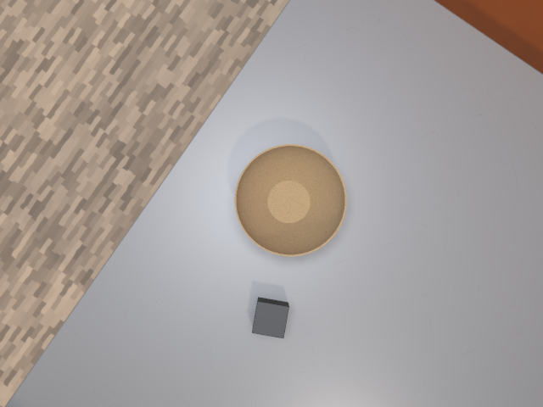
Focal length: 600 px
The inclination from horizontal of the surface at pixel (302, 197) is 0°.
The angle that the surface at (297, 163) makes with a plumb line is 35°.
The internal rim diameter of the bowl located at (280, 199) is 14.5cm.
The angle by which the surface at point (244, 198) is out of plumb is 29°.
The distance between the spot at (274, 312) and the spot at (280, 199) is 16.1cm.
